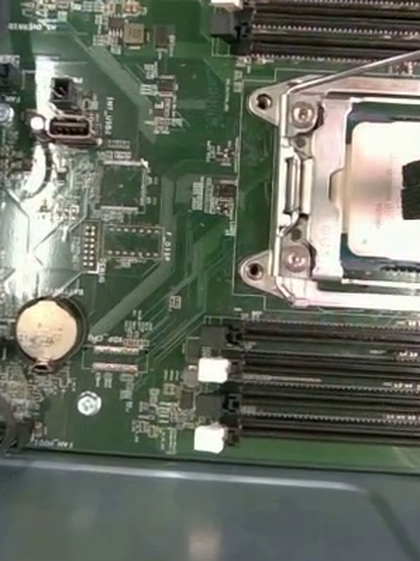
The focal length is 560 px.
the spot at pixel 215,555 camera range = 14 centimeters
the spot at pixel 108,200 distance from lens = 18 centimeters
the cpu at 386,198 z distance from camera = 17 centimeters
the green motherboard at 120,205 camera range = 18 centimeters
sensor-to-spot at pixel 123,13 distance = 18 centimeters
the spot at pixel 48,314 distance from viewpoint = 18 centimeters
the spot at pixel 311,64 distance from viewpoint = 18 centimeters
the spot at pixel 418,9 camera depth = 18 centimeters
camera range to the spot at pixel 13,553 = 13 centimeters
